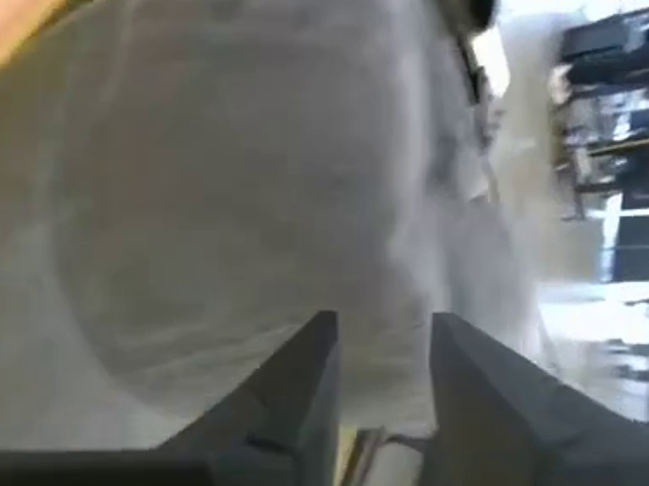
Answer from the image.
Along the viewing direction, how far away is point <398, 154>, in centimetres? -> ~11.7 centimetres
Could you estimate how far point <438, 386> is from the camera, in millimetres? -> ~99 millimetres
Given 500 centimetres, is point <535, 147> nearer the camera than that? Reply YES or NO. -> YES
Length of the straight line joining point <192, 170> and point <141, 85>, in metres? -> ~0.020 metres
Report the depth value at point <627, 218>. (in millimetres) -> ~4177 millimetres
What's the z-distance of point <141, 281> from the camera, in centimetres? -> ~13.5 centimetres
